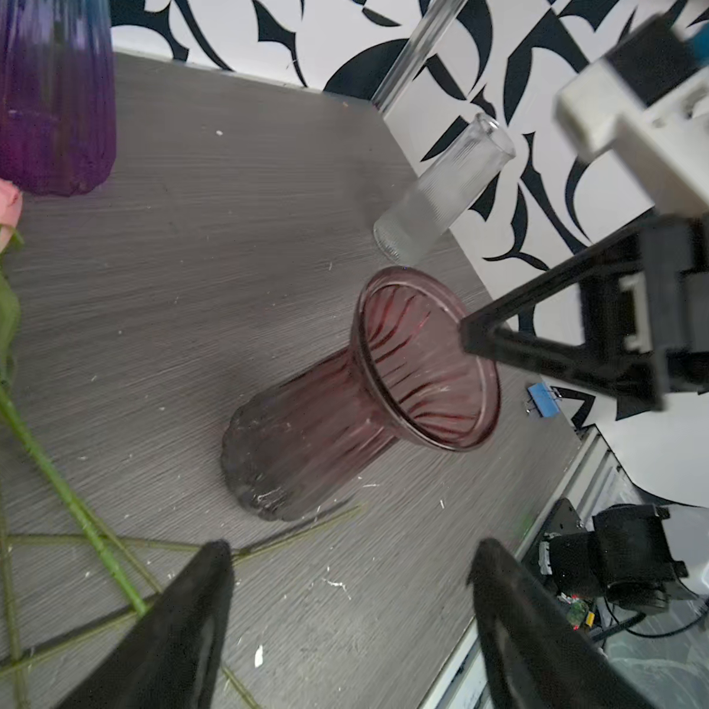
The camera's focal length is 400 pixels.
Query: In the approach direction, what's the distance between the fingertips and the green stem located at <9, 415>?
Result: 144 millimetres
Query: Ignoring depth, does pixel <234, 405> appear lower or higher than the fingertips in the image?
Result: higher
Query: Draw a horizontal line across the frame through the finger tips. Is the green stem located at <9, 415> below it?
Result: no
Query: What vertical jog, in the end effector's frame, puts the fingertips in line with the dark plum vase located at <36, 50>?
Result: up 131 millimetres
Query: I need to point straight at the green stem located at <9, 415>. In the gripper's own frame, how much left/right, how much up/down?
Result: left 212 millimetres, down 64 millimetres
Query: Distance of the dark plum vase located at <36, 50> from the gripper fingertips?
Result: 359 millimetres
